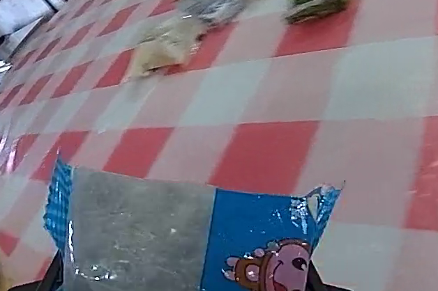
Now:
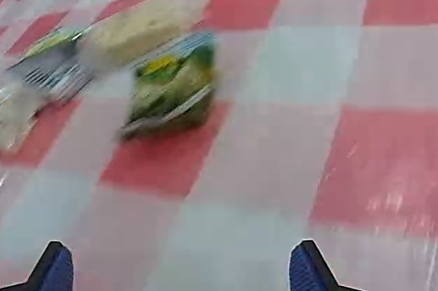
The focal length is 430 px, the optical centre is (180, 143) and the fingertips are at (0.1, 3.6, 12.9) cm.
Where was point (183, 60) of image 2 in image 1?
out of view
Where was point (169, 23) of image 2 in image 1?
out of view
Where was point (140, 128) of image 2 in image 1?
[304, 9]
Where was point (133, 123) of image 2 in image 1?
[298, 6]
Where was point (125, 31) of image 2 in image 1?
out of view
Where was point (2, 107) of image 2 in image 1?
[170, 31]
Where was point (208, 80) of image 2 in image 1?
out of view
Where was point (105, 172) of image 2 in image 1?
[278, 49]
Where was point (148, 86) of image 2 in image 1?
out of view
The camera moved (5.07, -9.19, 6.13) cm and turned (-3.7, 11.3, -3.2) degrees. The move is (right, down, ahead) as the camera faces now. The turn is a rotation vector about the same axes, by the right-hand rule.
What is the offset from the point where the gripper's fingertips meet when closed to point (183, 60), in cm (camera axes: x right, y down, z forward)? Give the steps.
In image 1: out of view, so can't triangulate
Estimated depth ≈ 21.7 cm
Right of the camera = (x - centre x) × depth / focal length = (183 - 180) × 21.7 / 430 = 0.2 cm
Down from the camera = (y - centre y) × depth / focal length = (60 - 143) × 21.7 / 430 = -4.2 cm
From the fingertips = (right, down, depth) - fingertips = (0.2, -4.2, 21.7) - (0.1, 3.6, 12.9) = (0.1, -7.8, 8.8) cm
Would closing now pinch that exact spot? no
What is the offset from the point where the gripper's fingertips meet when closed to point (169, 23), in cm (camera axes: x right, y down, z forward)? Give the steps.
In image 1: out of view, so can't triangulate
Estimated depth ≈ 26.5 cm
Right of the camera ≈ -0.7 cm
Down from the camera ≈ -7.6 cm
From the fingertips = (right, down, depth) - fingertips = (-0.7, -7.6, 26.5) - (0.1, 3.6, 12.9) = (-0.8, -11.2, 13.6) cm
Would closing now pinch that exact spot? no
